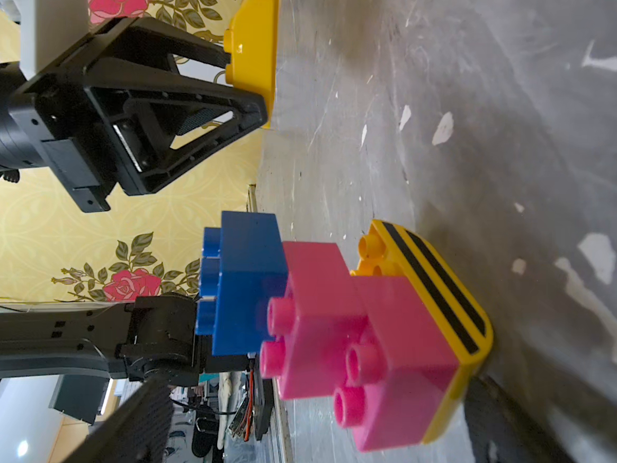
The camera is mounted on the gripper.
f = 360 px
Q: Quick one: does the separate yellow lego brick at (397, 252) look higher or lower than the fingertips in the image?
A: Higher.
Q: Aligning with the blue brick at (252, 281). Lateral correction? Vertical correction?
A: Left by 0.016 metres / up by 0.025 metres.
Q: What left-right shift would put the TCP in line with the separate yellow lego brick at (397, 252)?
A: Right by 0.026 metres.
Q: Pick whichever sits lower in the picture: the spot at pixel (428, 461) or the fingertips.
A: The spot at pixel (428, 461).
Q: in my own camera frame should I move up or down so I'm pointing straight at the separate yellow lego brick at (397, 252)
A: Up.
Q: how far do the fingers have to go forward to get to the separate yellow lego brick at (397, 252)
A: ~0.031 metres.
